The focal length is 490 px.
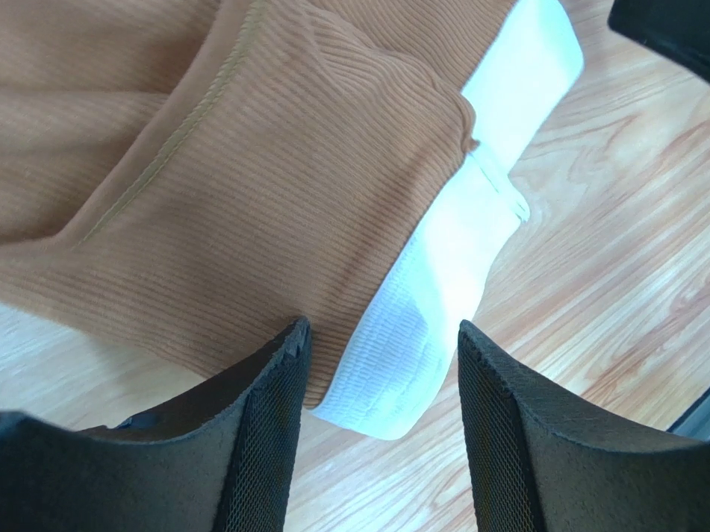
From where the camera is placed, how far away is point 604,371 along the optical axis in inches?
9.33

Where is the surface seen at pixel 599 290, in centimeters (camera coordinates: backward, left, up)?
(-22.6, -11.8, -1.2)

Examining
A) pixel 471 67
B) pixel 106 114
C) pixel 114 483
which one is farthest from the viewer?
pixel 471 67

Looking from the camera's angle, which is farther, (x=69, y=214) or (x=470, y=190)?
(x=470, y=190)

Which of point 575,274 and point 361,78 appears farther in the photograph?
point 575,274

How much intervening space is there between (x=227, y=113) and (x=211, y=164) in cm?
1.3

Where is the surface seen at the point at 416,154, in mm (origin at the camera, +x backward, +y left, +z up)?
(-154, -20, 36)

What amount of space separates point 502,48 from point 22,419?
0.180 meters

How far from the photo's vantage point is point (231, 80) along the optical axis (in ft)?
0.394

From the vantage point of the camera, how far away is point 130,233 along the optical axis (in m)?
0.123

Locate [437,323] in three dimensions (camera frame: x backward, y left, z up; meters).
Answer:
(-0.168, -0.029, -0.020)

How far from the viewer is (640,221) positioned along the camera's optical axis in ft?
0.767

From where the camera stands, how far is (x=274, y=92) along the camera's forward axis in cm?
12.6

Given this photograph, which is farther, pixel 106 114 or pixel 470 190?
pixel 470 190

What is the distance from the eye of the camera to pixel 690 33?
0.123 m

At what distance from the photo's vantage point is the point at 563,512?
5.9 centimetres

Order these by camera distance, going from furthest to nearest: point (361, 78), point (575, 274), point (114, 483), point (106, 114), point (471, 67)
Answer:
point (575, 274), point (471, 67), point (361, 78), point (106, 114), point (114, 483)

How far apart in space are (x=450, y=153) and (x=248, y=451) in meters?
0.116

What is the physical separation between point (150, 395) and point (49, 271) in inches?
1.68

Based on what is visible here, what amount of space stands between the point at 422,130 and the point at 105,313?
0.104 m

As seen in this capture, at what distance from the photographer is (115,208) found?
0.388 feet

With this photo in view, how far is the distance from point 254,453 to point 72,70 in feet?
0.317

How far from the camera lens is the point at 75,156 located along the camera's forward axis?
0.118 metres
